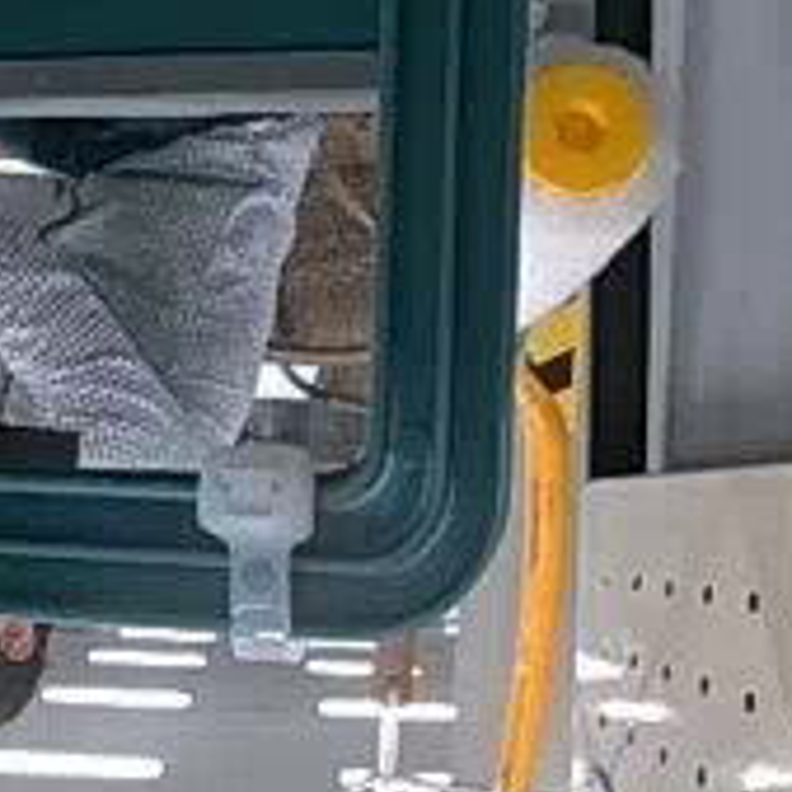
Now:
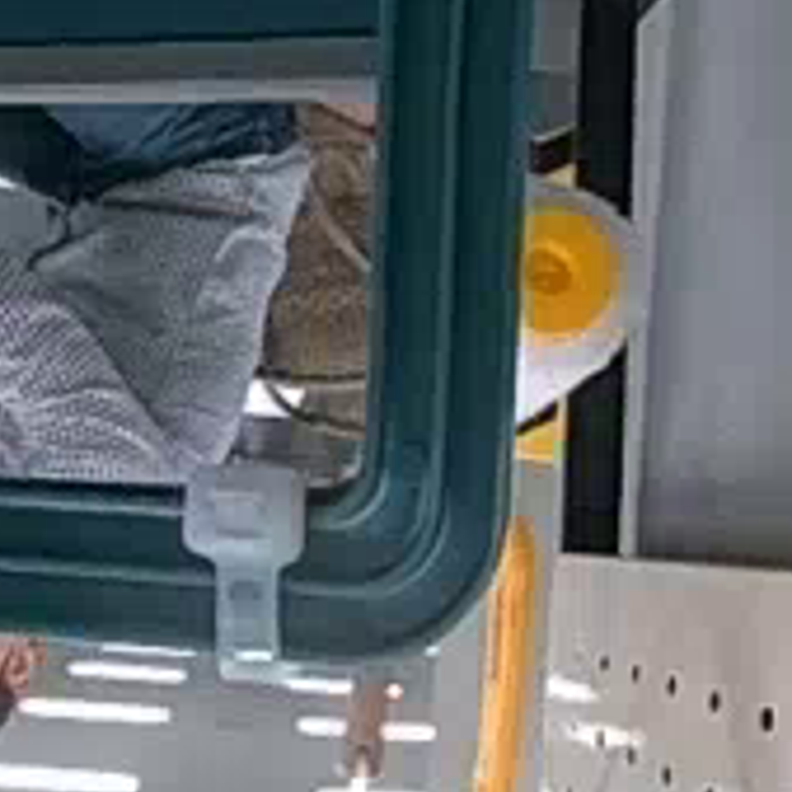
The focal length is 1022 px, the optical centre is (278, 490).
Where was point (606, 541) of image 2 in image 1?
[633, 459]
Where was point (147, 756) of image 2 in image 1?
[168, 739]
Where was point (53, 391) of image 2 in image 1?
[67, 361]
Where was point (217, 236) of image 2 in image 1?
[227, 205]
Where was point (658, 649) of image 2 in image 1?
[691, 561]
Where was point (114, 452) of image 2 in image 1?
[131, 420]
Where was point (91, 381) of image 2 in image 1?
[105, 350]
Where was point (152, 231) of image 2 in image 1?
[161, 202]
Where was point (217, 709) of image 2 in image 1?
[236, 691]
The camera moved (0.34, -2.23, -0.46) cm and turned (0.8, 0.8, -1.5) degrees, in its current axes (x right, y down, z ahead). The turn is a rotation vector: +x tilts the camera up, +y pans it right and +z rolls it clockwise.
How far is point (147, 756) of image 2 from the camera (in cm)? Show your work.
Match in image 1: (168, 739)
Lens distortion: small
With the camera's turn undone = (168, 739) rotated by (-0.8, -0.8, 1.5) degrees = (146, 751)
Disparity in y = 751 - 756 = -5 px, too small to triangulate
Depth ≈ 402.0 cm
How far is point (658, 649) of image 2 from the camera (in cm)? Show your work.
Match in image 1: (691, 561)
Lens distortion: small
With the camera's turn undone = (691, 561) rotated by (-0.8, -0.8, 1.5) degrees = (673, 585)
Disparity in y = 585 - 649 = -64 px
Pixels from centre = 585 - 490 = 95 px
Depth = (focal length * move down - pixels from centre * move ahead) / disparity = (1022 * (-2.23) - 95 * (-0.46)) / (-64) = (-2279.06 - (-43.7)) / (-64) = -2235.36 / (-64) = 34.9 cm
